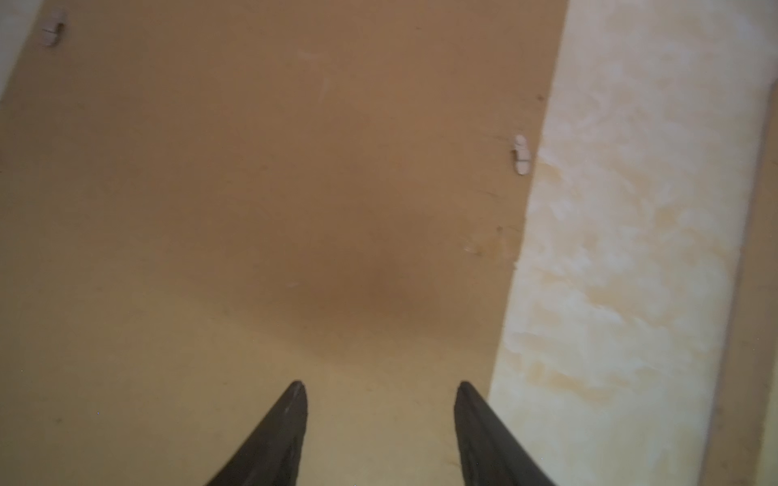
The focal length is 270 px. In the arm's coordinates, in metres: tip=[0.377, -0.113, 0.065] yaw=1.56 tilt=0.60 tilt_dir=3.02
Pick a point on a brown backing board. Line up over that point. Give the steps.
Brown backing board: pixel (252, 168)
Spot straight below the gripper: (368, 356)
Error right in the picture: about -0.067 m
Error up in the picture: about 0.099 m
Picture right, in the arm's axes = (cos(yaw), sin(yaw)) = (cos(1.56), sin(1.56)) = (0.011, 1.000)
Picture up, in the arm's axes = (-sin(yaw), cos(yaw)) = (-1.000, 0.011)
Move = error right * picture right + error up * picture up = -0.067 * (0.011, 1.000) + 0.099 * (-1.000, 0.011) = (-0.100, -0.066) m
Goal = tip + move = (0.377, -0.113) + (-0.100, -0.066) = (0.277, -0.179) m
Distance to move = sqrt((-0.100)^2 + (-0.066)^2) = 0.120 m
Already lined up (within 0.02 m)? 0.120 >= 0.02, so no
